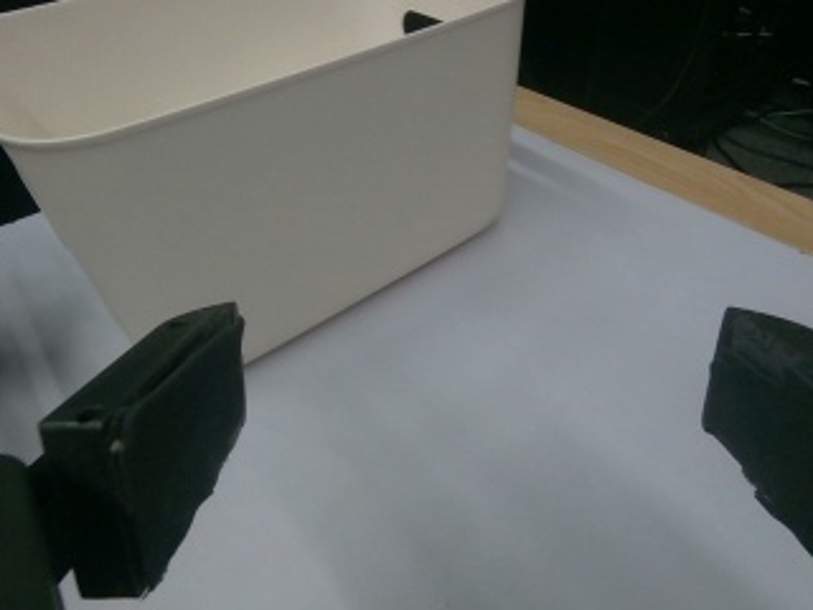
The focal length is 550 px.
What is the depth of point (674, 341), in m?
0.297
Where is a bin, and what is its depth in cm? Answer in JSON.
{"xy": [255, 143], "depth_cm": 21.8}
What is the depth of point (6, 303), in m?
0.347
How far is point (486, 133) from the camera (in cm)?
30.7
